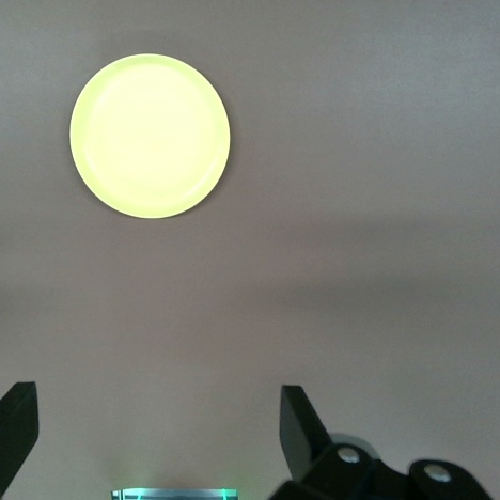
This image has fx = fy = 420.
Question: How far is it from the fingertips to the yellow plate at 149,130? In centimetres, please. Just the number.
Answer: 38.2

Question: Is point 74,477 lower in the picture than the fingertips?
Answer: yes

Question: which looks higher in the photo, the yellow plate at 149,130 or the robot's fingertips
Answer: the yellow plate at 149,130

